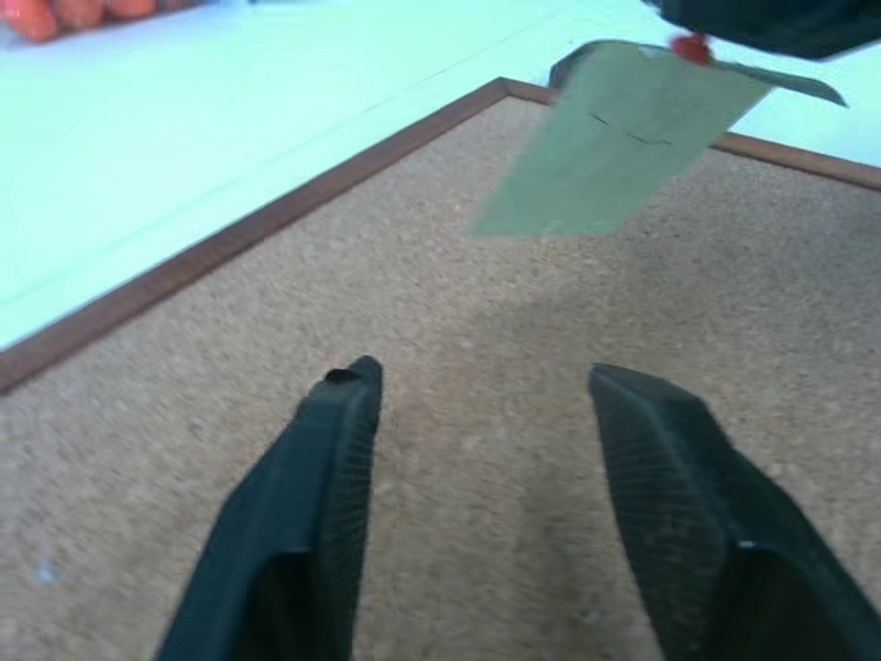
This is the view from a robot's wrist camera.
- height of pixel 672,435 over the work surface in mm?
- 55 millimeters
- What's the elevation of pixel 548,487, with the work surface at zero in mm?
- 0 millimeters
